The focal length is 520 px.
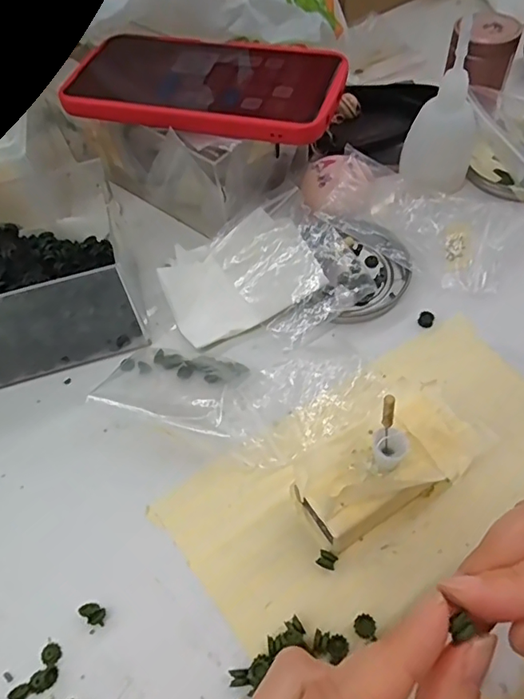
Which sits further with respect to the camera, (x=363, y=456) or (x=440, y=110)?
(x=440, y=110)

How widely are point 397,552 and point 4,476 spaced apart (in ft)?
0.66

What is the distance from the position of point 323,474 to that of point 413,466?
0.04 metres

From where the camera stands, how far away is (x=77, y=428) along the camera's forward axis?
286mm

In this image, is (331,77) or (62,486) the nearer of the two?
(62,486)

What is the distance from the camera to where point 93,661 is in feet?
0.73

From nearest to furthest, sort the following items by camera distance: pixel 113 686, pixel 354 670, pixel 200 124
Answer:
pixel 354 670 → pixel 113 686 → pixel 200 124

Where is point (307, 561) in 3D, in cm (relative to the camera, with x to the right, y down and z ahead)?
(2.1, 9.7, 23.9)

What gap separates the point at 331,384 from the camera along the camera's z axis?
0.916 ft

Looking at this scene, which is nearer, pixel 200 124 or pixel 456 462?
pixel 456 462

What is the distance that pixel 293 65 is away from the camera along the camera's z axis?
0.31 meters

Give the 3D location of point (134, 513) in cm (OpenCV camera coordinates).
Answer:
(-6.3, 8.0, 25.7)

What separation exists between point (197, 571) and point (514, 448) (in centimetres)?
16.5

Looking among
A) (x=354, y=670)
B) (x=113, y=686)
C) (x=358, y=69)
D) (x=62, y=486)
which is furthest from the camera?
(x=358, y=69)

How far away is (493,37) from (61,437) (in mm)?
375

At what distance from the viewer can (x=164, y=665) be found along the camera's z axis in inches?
8.72

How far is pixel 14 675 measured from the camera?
0.731 ft

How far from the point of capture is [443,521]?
0.801 ft

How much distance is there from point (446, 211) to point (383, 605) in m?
0.25

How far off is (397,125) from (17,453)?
32.9 cm

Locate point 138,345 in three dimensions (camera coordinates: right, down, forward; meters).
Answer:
(-0.074, -0.003, 0.312)

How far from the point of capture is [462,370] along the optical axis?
287mm

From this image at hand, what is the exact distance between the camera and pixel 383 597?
22.6cm
